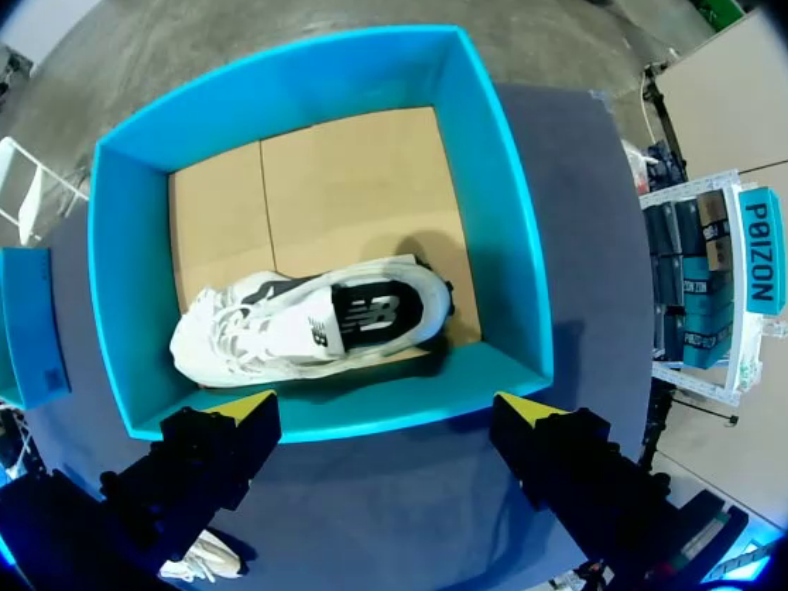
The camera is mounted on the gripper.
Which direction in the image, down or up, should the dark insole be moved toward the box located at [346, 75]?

up

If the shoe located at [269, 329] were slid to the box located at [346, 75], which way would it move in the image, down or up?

up

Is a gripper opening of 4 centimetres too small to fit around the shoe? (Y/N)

Y

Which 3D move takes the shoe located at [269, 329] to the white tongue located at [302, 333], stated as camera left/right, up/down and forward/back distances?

right 3.2 centimetres, down 0.1 centimetres, back 0.7 centimetres

